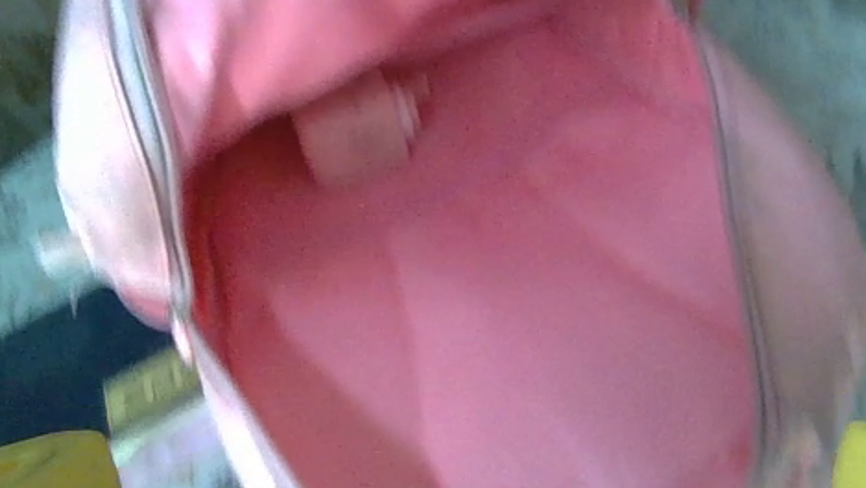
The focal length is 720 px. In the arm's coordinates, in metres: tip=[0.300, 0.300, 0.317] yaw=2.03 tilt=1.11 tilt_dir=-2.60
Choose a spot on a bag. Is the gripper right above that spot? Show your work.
Bag: pixel (438, 163)
Where the gripper would land: below the picture
Gap right in the picture ≈ -0.055 m
Gap up in the picture ≈ 0.245 m
Picture right, in the arm's axes = (cos(yaw), sin(yaw)) = (cos(2.03), sin(2.03)) = (-0.443, 0.896)
Picture up, in the arm's axes = (-sin(yaw), cos(yaw)) = (-0.896, -0.443)
Move = gap right · picture right + gap up · picture up = -0.055 · (-0.443, 0.896) + 0.245 · (-0.896, -0.443) = (-0.195, -0.158) m
Goal = tip + move = (0.300, 0.300) + (-0.195, -0.158) = (0.105, 0.142) m
Distance to move = √((-0.195)² + (-0.158)²) = 0.251 m
Lined up (within 0.02 m)? 0.251 ≥ 0.02, so no
